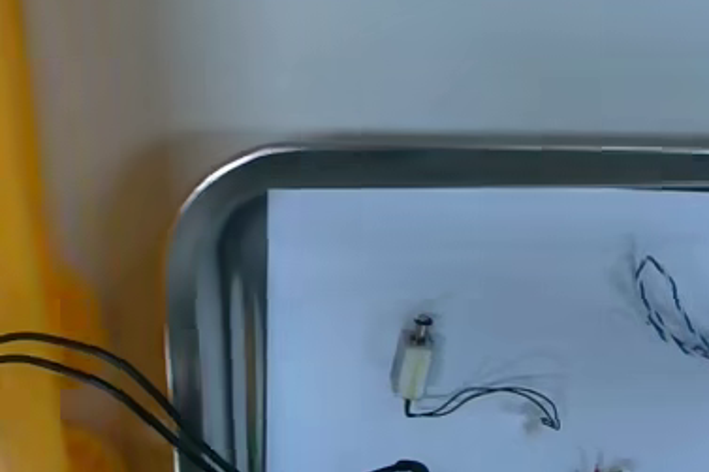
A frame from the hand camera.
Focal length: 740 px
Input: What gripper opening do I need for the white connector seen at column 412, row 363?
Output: 0.013 meters
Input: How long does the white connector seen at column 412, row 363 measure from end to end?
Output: 0.030 meters
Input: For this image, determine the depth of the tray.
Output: 0.221 meters
